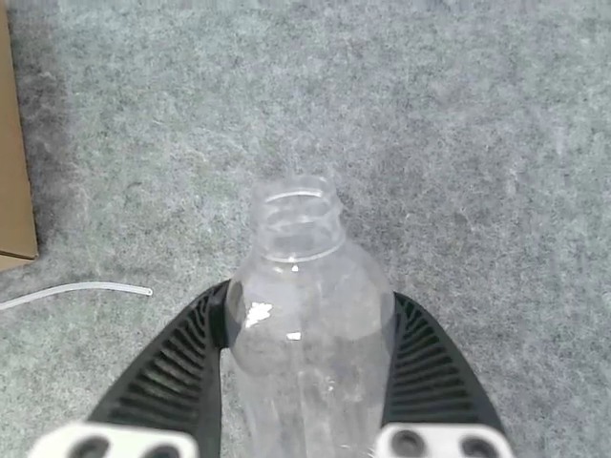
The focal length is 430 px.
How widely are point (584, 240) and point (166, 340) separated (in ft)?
0.641

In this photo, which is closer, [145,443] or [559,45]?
[145,443]

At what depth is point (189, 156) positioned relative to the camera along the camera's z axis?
225mm

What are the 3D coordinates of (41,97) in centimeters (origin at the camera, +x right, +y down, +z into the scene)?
(-15.1, -7.3, 23.8)

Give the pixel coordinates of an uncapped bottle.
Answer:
(307, 334)

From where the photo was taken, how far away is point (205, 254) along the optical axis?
214mm

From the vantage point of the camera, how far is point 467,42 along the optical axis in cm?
23.4

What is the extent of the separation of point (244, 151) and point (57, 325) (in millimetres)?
125

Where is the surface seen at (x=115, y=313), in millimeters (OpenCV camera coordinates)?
(-97, 41, 210)

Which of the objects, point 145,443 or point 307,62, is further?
point 307,62

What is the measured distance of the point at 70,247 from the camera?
217 millimetres

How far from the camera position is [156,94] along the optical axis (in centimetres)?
23.5

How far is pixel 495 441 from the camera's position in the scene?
0.244 ft

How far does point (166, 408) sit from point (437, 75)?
0.684ft

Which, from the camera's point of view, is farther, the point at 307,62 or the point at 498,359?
the point at 307,62

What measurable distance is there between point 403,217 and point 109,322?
0.152 m

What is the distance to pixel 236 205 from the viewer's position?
218mm

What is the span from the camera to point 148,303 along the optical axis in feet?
0.688
